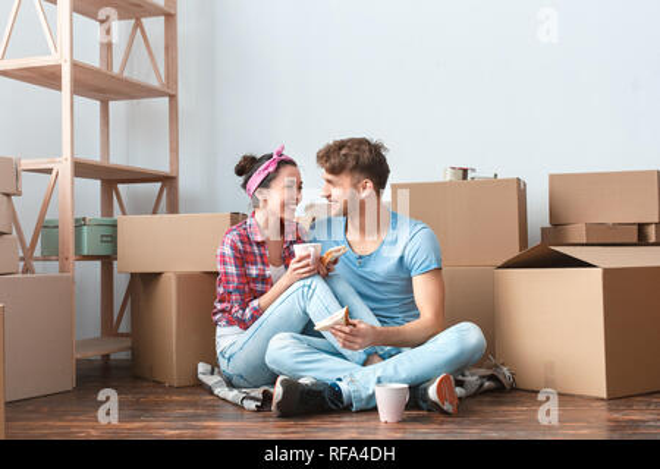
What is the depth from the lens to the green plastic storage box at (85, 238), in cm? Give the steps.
Edge pixels: (40, 236), (117, 236)
True size across the line of sight ≈ 26.2 cm
Apparent size = 117 − 40 = 77 px
Focal length ≈ 740 px
Distance = focal length × true size / apparent size = 740 × 26.2 / 77 = 251.8 cm
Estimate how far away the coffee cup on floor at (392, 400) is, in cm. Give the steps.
Edge pixels: (392, 383), (392, 423)
True size across the line of sight ≈ 8.7 cm
Apparent size = 423 − 383 = 40 px
Distance = focal length × true size / apparent size = 740 × 8.7 / 40 = 160.9 cm
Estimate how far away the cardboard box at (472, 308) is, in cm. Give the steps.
Edge pixels: (481, 266), (483, 360)
True size across the line of sight ≈ 29.6 cm
Apparent size = √((483 − 481)² + (360 − 266)²) = 94 px
Distance = focal length × true size / apparent size = 740 × 29.6 / 94 = 233.0 cm
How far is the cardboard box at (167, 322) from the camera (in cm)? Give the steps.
Edge pixels: (172, 272), (172, 386)
True size across the line of sight ≈ 35.7 cm
Apparent size = 386 − 272 = 114 px
Distance = focal length × true size / apparent size = 740 × 35.7 / 114 = 231.7 cm
